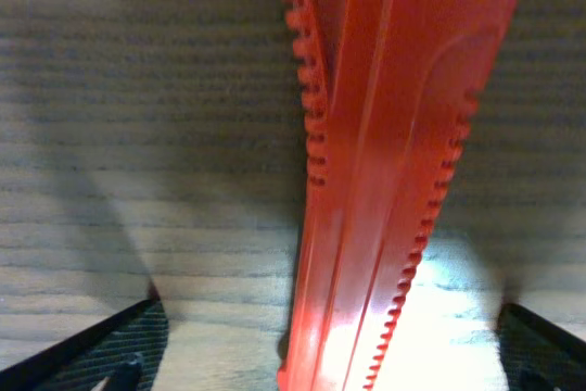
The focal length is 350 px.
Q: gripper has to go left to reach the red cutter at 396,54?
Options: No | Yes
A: No
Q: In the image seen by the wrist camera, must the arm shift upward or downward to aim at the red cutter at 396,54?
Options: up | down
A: up
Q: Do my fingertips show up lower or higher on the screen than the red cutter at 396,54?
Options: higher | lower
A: lower
